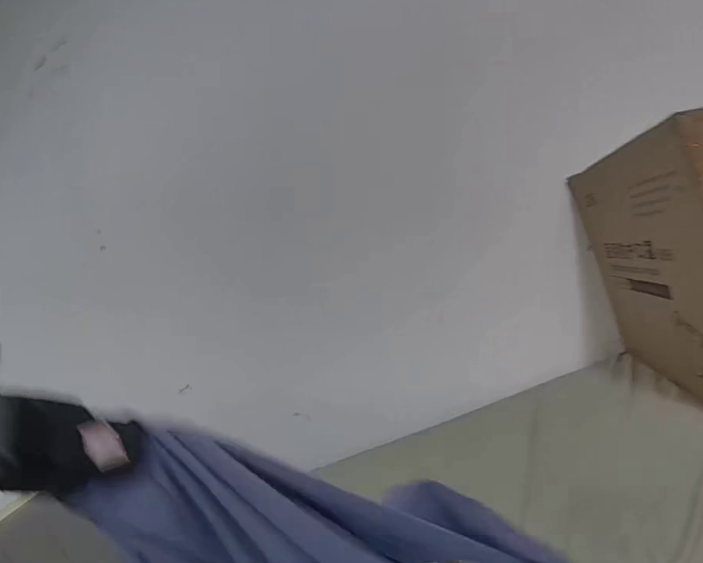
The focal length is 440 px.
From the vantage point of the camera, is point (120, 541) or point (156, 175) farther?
point (156, 175)

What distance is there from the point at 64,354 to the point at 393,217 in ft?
4.185

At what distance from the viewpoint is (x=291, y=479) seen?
0.166 m

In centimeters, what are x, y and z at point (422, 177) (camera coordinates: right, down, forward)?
(17.7, -27.8, 115.1)

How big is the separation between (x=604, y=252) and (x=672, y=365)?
0.348 meters

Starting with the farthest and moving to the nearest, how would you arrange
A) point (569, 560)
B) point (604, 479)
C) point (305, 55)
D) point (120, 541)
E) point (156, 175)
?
1. point (156, 175)
2. point (305, 55)
3. point (604, 479)
4. point (569, 560)
5. point (120, 541)

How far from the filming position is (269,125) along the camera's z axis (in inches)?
48.53

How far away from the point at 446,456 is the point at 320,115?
94.8 centimetres

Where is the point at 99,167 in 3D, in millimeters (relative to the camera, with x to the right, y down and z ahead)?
(-866, -423, 1368)

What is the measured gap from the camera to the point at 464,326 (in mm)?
1142

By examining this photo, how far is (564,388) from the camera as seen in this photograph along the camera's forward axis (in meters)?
0.969

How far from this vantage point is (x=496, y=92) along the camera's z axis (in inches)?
43.26

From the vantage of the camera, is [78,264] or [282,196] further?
[78,264]

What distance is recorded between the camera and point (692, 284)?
568mm

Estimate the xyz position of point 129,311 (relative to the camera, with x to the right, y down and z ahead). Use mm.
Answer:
(-732, 63, 1360)

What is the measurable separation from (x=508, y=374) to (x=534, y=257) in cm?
32.5

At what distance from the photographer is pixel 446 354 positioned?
1.154m

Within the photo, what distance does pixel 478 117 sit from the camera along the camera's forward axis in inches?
43.79

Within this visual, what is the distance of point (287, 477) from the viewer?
16.7cm

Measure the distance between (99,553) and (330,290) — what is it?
0.979 meters

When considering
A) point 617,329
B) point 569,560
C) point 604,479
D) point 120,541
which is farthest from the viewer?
point 617,329

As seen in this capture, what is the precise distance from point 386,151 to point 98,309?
3.485 feet

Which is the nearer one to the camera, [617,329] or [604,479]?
[604,479]
